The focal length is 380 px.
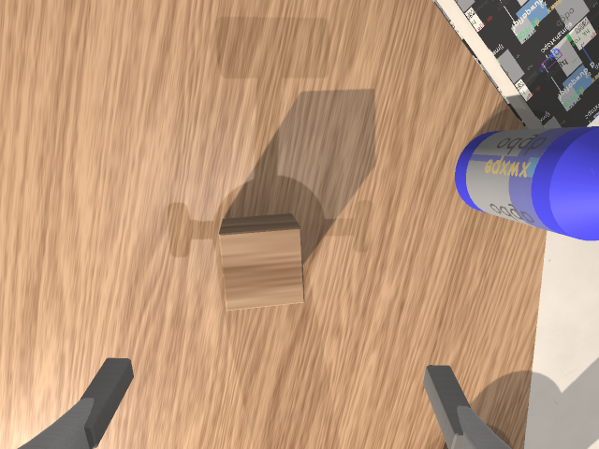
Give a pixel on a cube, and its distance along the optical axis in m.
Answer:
(261, 261), 0.230 m

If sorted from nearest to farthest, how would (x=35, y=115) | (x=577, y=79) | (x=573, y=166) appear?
1. (x=573, y=166)
2. (x=35, y=115)
3. (x=577, y=79)

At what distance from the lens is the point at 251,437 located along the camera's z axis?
0.310 meters

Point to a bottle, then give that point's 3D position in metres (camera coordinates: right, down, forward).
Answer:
(535, 178), at (0.128, -0.025, 0.208)

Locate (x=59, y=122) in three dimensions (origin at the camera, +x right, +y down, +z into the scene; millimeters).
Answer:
(-152, -65, 243)

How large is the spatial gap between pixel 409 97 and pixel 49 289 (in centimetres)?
28.3

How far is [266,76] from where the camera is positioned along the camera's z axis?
255 millimetres

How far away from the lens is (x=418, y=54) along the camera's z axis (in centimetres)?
26.6

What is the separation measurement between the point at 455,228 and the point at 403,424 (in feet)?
0.568

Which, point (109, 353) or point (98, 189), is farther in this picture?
point (109, 353)

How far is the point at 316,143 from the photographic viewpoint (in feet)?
0.882

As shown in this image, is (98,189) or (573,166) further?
(98,189)

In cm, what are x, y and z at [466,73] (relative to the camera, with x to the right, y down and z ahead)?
(11.9, -10.8, 27.4)

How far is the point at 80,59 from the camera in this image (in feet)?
0.780

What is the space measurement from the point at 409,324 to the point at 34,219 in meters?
0.282

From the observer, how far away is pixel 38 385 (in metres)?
0.276

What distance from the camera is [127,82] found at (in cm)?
24.4

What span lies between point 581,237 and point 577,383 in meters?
0.219

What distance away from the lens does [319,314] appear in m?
0.296
